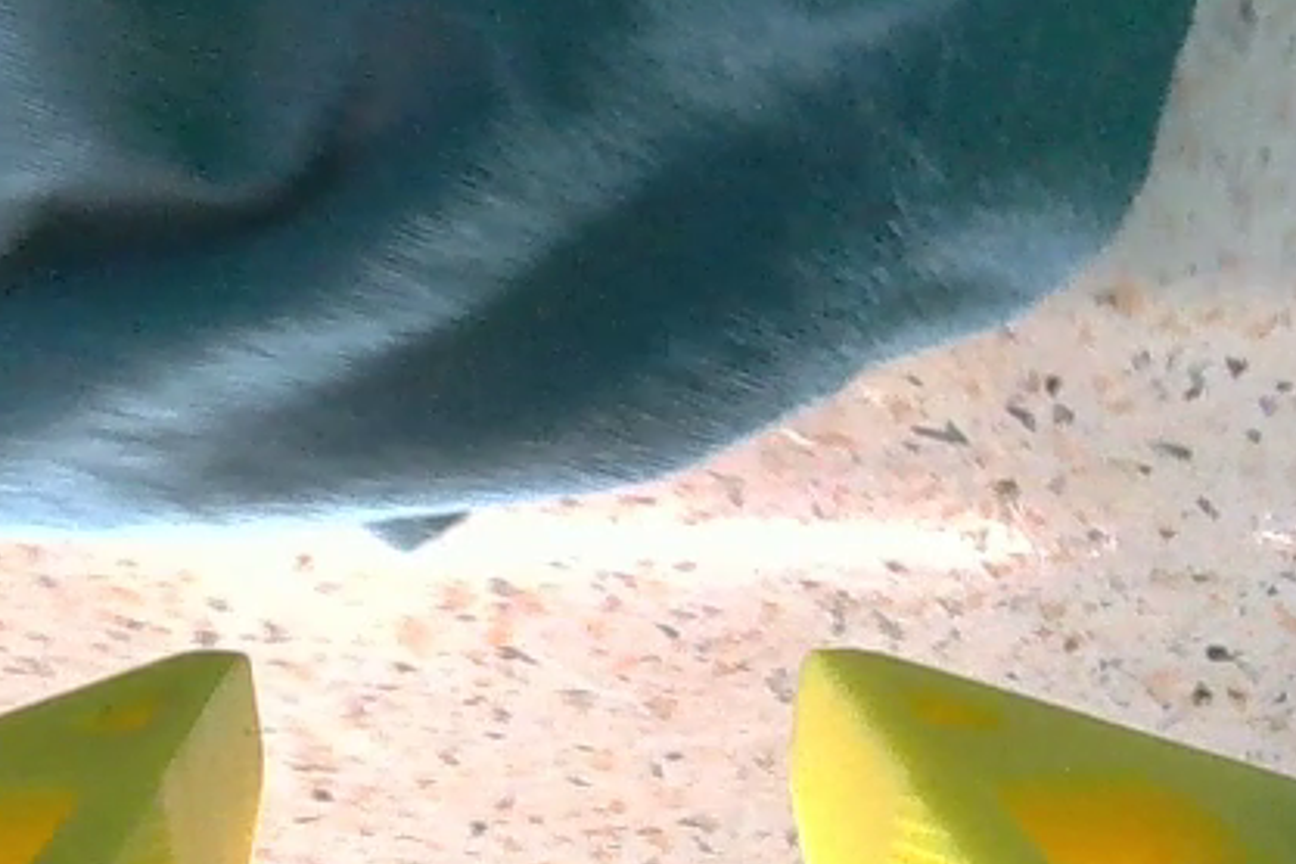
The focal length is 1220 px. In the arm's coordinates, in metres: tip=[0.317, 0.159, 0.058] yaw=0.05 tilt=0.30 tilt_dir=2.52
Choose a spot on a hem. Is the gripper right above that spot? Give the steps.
Hem: at (508, 452)
Going straight down, the gripper lands at: (619, 451)
Error right in the picture ~ -0.009 m
Error up in the picture ~ 0.006 m
Picture right, in the arm's axes = (cos(yaw), sin(yaw)) = (cos(0.05), sin(0.05)) = (0.999, 0.050)
Picture up, in the arm's axes = (-sin(yaw), cos(yaw)) = (-0.050, 0.999)
Move = error right * picture right + error up * picture up = -0.009 * (0.999, 0.050) + 0.006 * (-0.050, 0.999) = (-0.009, 0.006) m
Goal = tip + move = (0.317, 0.159) + (-0.009, 0.006) = (0.308, 0.165) m
Distance to move = sqrt((-0.009)**2 + 0.006**2) = 0.011 m
Lined up (within 0.02 m)? 0.011 < 0.02, so yes
